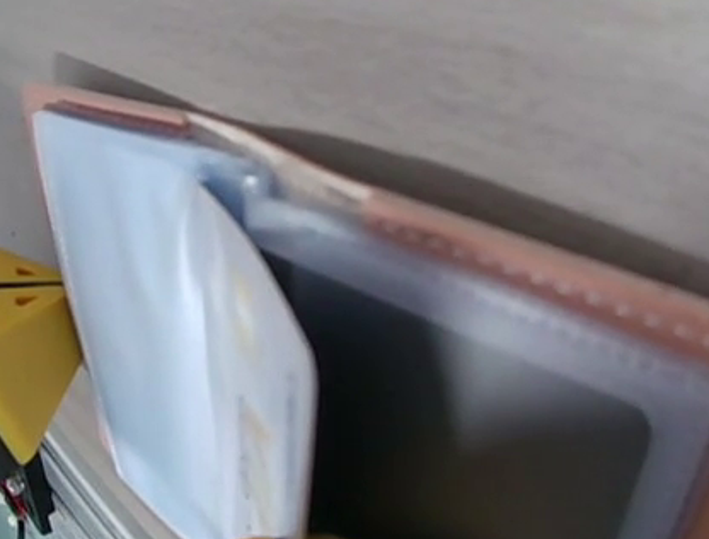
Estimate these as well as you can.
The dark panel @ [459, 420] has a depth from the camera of 8.0 centimeters.
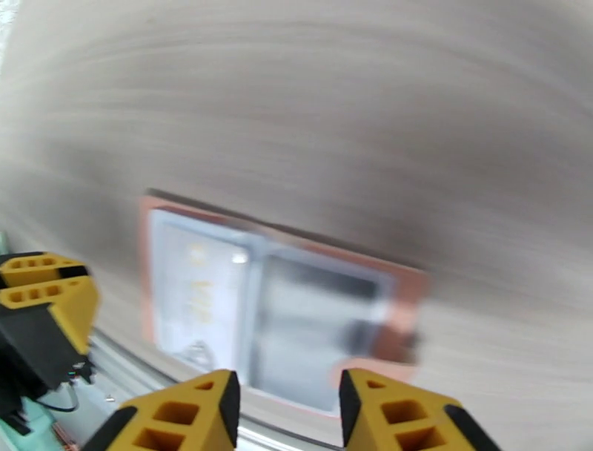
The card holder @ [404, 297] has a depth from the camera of 13.5 centimeters.
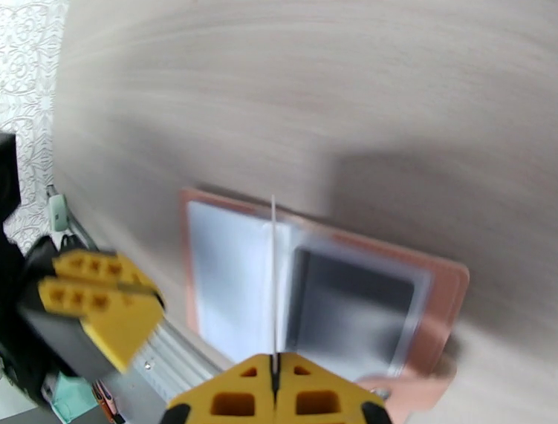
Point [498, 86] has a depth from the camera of 7.8 centimeters.
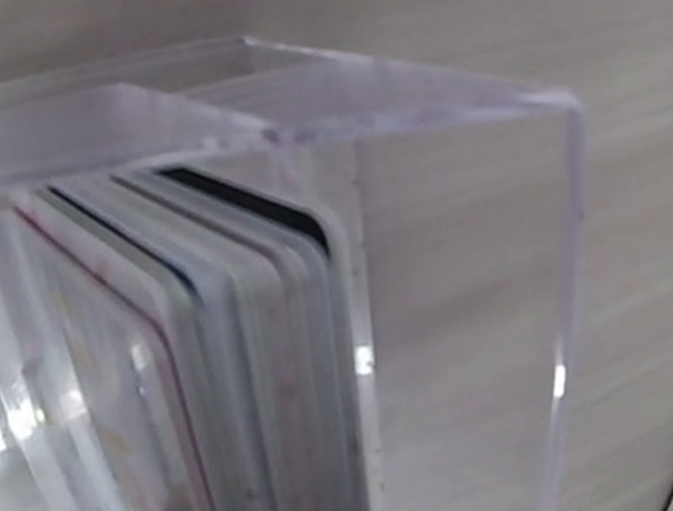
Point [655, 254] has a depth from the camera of 17.5 centimeters.
